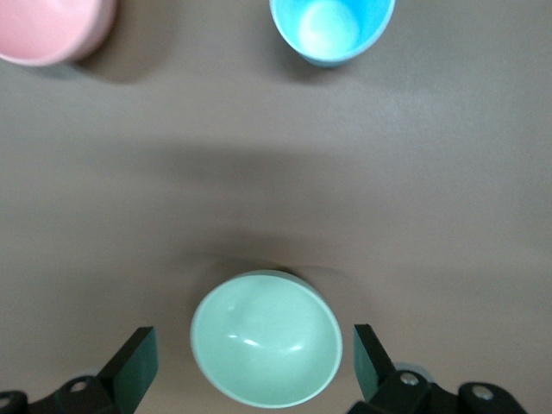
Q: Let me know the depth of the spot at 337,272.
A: Looks like 32.8 cm.
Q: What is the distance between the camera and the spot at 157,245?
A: 34.3 cm from the camera.
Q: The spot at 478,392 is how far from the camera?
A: Looks like 9.4 cm.
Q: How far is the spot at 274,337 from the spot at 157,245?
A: About 15.3 cm apart.
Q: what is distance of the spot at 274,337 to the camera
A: It's 33.9 cm away.
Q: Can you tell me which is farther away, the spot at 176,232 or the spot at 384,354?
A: The spot at 176,232, it's more distant.
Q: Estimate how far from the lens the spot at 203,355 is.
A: Estimated at 31.4 cm.
